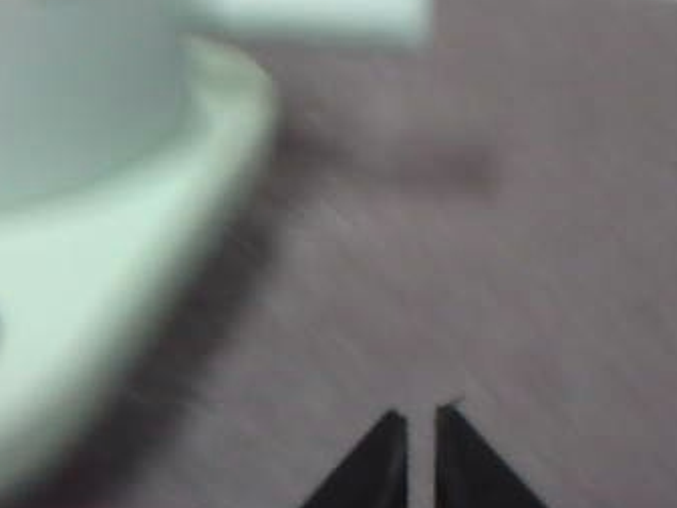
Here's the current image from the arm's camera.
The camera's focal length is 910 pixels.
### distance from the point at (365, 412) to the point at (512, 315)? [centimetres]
Around 7.8 centimeters

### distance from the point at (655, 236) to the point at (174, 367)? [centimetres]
Around 21.7 centimeters

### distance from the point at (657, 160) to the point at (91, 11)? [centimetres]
Around 29.6 centimeters

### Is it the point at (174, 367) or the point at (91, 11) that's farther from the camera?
The point at (174, 367)

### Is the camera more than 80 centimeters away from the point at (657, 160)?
No

